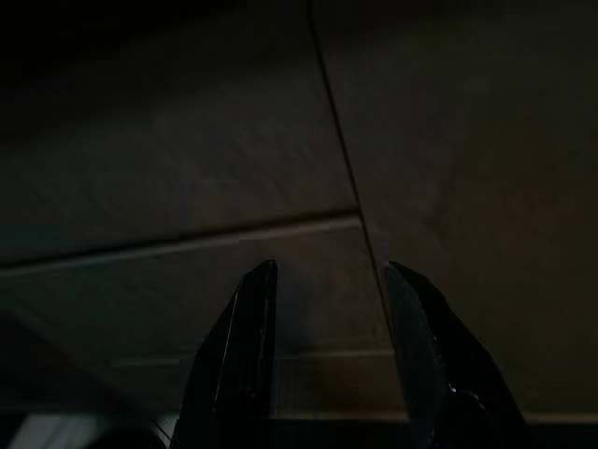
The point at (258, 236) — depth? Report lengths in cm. It's roughly 38 cm from the lens.
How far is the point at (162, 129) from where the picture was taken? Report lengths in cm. Maybe 30 cm.
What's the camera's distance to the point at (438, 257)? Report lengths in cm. Around 38 cm.
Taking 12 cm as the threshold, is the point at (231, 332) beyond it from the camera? No
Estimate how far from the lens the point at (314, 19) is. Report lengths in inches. That's 9 in.
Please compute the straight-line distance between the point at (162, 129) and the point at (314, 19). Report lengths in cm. 15 cm or so.
